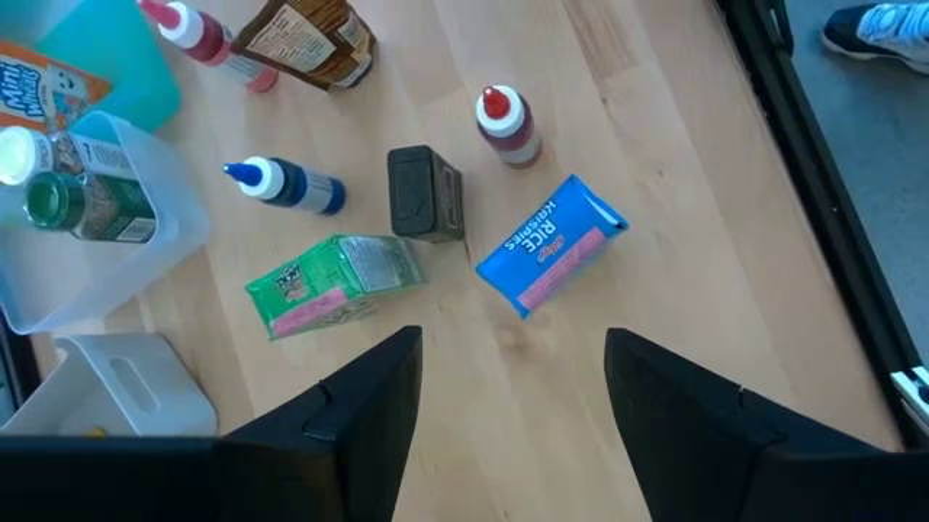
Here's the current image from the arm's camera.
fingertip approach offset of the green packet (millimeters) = 154
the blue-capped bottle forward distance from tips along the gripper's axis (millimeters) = 239
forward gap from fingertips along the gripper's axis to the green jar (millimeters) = 252
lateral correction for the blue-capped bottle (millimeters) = left by 138
